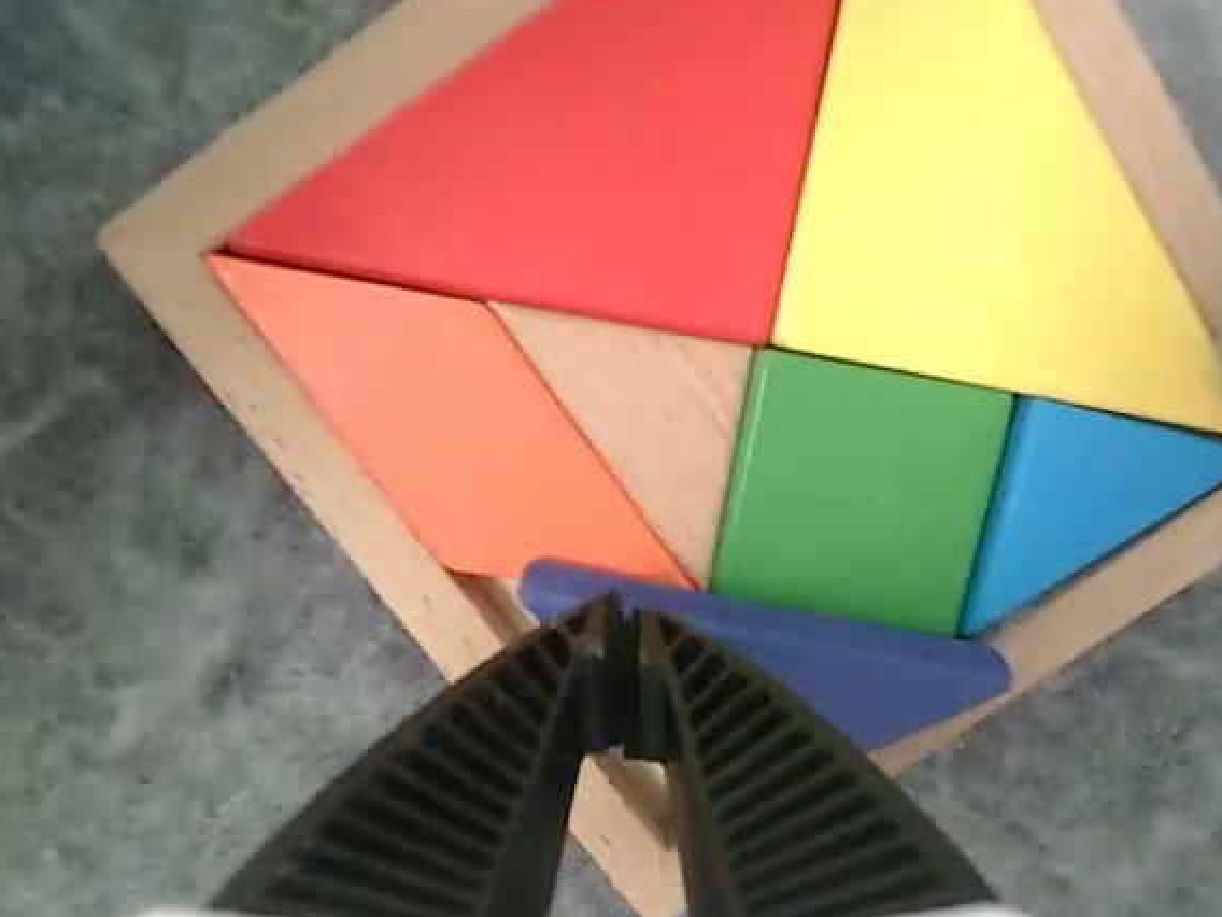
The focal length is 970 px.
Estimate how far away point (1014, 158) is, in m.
0.126
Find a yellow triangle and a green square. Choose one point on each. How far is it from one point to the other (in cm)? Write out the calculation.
Yellow triangle: at (975, 246), depth ~ 12.8 cm
Green square: at (865, 468), depth ~ 13.1 cm
Offset across the image ~ 3.2 cm
Depth offset = 13.1 - 12.8 = 0.3 cm
Total distance = sqrt(offset across the image**2 + depth offset**2) = sqrt(3.2**2 + 0.3**2) = 3.2 cm
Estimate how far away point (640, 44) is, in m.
0.121
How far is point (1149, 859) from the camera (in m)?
0.157
